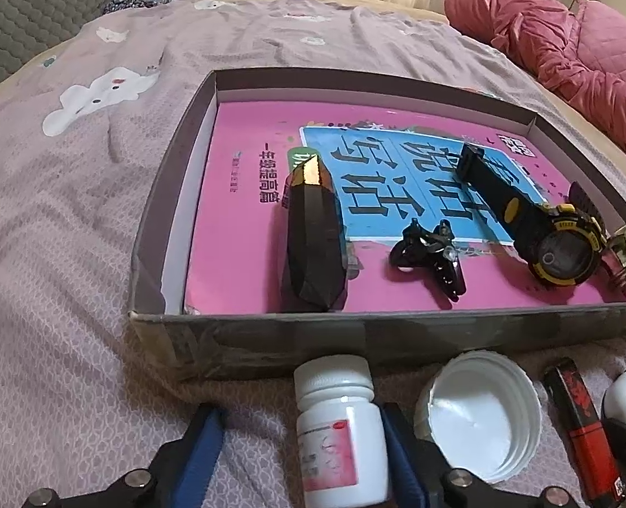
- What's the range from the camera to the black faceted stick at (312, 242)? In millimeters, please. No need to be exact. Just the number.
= 117
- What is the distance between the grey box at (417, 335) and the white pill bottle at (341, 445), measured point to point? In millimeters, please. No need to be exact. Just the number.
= 40
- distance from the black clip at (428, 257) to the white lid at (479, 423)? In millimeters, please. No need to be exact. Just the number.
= 67
